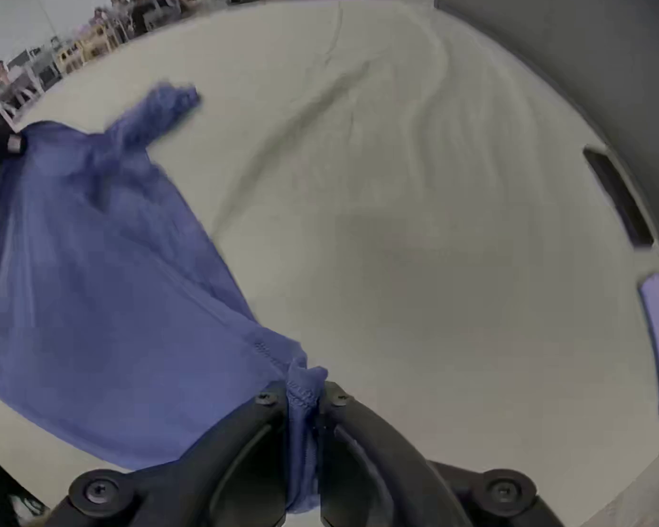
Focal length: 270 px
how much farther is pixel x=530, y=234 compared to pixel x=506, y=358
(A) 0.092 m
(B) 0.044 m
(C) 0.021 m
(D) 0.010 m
(B) 0.044 m
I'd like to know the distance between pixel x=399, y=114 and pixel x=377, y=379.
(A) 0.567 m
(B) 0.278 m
(B) 0.278 m
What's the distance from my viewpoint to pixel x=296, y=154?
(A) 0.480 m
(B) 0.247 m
(B) 0.247 m
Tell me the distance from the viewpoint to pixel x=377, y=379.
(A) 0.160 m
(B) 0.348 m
(A) 0.160 m
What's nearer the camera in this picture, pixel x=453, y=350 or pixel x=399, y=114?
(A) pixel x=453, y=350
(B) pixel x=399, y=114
(A) pixel x=453, y=350
